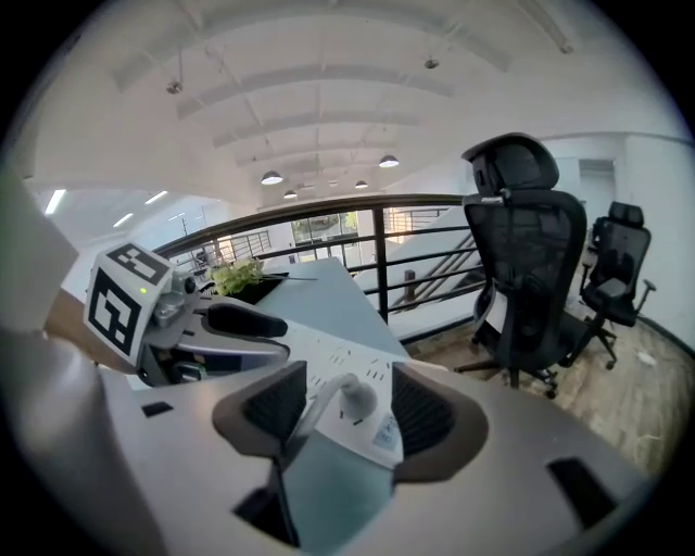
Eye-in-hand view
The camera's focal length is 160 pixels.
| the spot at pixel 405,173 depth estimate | 4781mm. |
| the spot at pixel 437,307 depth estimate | 1362mm. |
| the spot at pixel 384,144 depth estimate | 4499mm. |
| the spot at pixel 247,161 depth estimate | 3884mm. |
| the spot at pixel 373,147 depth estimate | 4565mm. |
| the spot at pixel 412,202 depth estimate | 909mm. |
